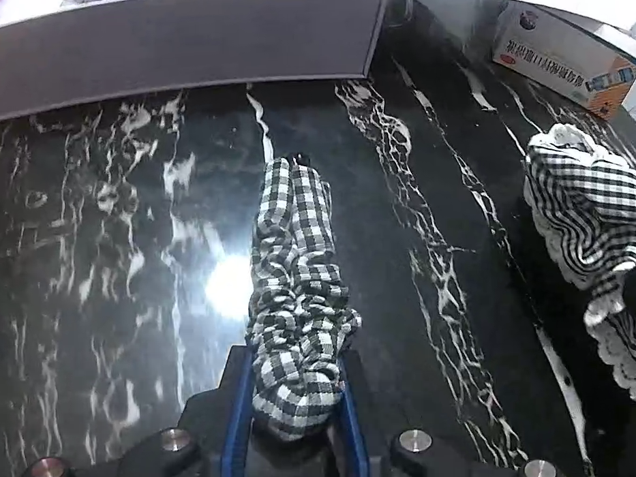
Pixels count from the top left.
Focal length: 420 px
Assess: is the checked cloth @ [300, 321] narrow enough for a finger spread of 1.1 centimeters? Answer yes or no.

no

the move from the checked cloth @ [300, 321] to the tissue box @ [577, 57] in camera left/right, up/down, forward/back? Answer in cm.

right: 22 centimeters / up: 17 centimeters / forward: 12 centimeters

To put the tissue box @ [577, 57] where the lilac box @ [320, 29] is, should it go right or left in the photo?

left

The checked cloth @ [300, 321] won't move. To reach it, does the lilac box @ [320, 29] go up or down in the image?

down

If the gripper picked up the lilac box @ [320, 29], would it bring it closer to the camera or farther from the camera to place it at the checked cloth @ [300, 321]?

closer

